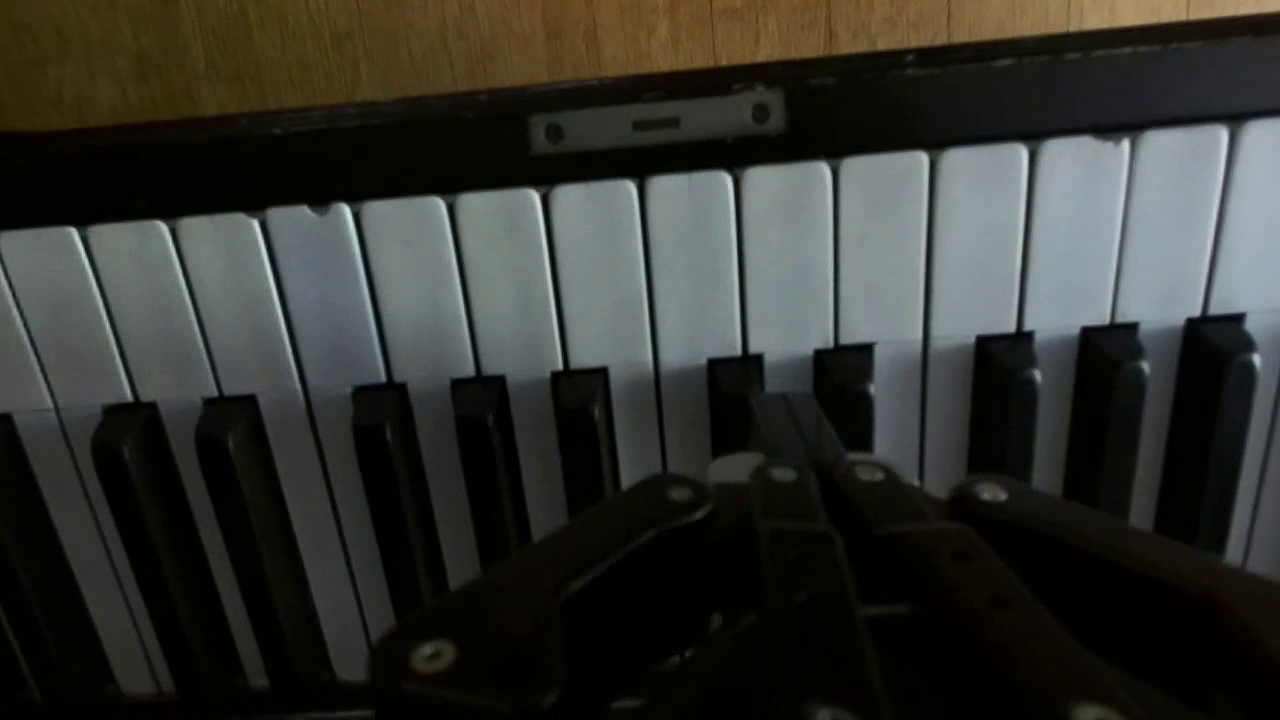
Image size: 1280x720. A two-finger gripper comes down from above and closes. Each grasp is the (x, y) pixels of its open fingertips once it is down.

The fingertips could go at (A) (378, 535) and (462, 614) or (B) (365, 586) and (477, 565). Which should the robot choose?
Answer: B

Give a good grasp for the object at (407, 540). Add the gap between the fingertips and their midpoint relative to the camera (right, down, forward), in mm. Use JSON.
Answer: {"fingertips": [[341, 508], [465, 494]], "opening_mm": 36, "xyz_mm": [-68, 39, 206]}

